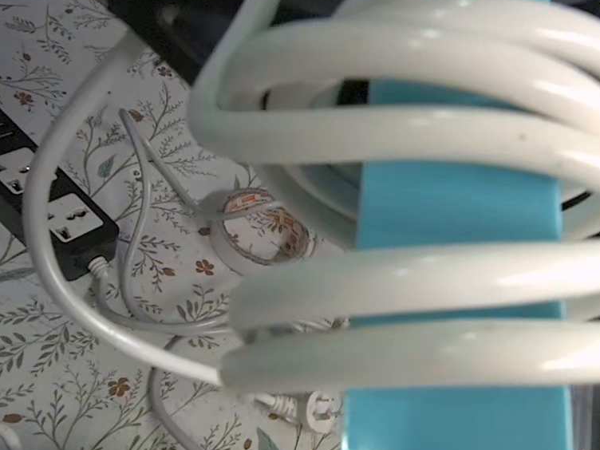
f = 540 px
[request] I'd like the distance from the camera to the spot at 64,223.
[reply] Roughly 47.8 centimetres
[request] Looking at this photo, what's the depth of the spot at 339,132?
[reply] Roughly 7.1 centimetres
[request] Checking: how far is the spot at 103,231 from my camera right now?
[reply] Roughly 48.7 centimetres
